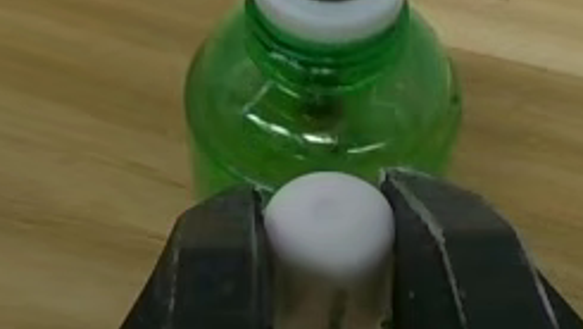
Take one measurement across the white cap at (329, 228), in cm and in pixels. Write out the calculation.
Real size ≈ 1.1 cm
Endpoints: (329, 172), (329, 277)
Apparent size = 277 - 172 = 105 px
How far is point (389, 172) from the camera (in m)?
0.10
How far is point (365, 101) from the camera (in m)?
0.12
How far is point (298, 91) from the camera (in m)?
0.11
